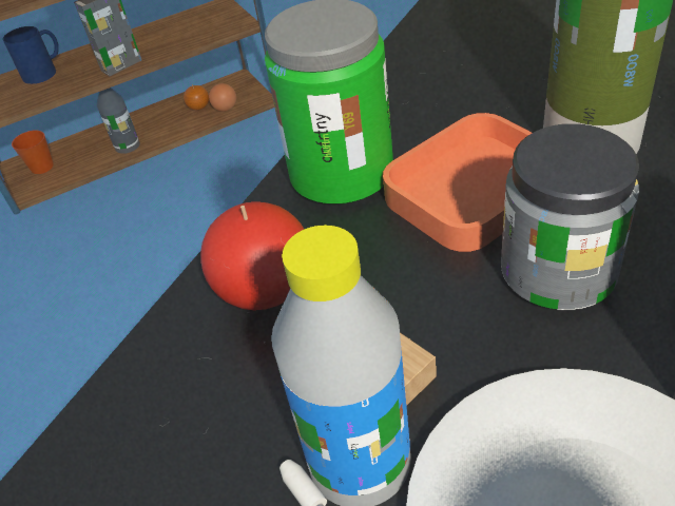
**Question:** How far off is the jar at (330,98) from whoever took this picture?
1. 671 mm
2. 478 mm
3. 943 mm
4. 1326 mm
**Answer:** 2.

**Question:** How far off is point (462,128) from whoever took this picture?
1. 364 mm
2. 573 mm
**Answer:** 2.

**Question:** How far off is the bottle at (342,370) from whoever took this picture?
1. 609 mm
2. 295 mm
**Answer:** 2.

